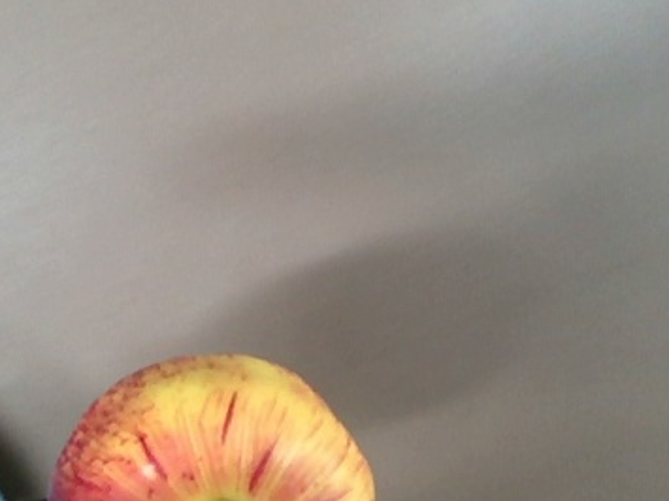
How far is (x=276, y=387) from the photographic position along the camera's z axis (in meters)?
0.138

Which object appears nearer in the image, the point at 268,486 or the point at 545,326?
the point at 268,486

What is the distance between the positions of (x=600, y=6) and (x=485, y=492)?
209 mm

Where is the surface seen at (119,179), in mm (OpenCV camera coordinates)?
(-84, -28, 279)

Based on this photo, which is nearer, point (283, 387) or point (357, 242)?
point (283, 387)

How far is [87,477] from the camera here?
0.410 feet

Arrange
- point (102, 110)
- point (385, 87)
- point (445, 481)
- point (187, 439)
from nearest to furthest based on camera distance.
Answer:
point (187, 439) < point (102, 110) < point (385, 87) < point (445, 481)

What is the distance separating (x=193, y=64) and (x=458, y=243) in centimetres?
12.9

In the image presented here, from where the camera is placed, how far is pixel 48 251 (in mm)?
276

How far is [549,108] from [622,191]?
48mm

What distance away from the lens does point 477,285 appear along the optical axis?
312mm

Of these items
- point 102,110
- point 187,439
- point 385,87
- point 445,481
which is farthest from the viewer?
point 445,481

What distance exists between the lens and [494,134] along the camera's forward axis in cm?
30.7

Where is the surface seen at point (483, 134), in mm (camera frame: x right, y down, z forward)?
(59, -47, 306)

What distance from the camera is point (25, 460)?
0.924 feet

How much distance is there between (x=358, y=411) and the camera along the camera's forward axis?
308mm

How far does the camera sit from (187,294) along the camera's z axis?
0.289 metres

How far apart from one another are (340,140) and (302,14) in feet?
0.166

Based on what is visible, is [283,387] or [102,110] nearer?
[283,387]

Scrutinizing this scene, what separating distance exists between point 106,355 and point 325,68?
0.470 ft

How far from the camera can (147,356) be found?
0.288 m

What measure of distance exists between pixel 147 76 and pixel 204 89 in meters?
0.022

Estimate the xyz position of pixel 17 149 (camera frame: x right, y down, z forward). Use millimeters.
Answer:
(-122, -39, 271)
